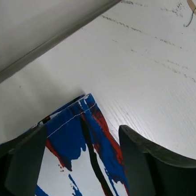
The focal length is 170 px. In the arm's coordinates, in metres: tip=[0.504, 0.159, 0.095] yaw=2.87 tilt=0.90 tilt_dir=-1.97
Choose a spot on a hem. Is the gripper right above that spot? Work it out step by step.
Hem: pixel (71, 113)
Going straight down, the gripper lands at: (75, 122)
Gap right in the picture ≈ -0.005 m
Gap up in the picture ≈ 0.011 m
Picture right, in the arm's axes = (cos(yaw), sin(yaw)) = (cos(2.87), sin(2.87)) = (-0.963, 0.268)
Picture up, in the arm's axes = (-sin(yaw), cos(yaw)) = (-0.268, -0.963)
Move = gap right × picture right + gap up × picture up = -0.005 × (-0.963, 0.268) + 0.011 × (-0.268, -0.963) = (0.002, -0.012) m
New position = tip + move = (0.504, 0.159) + (0.002, -0.012) = (0.506, 0.147) m
Length of the move = √(0.002² + (-0.012)²) = 0.012 m
Lined up (within 0.02 m)? 0.012 < 0.02, so yes
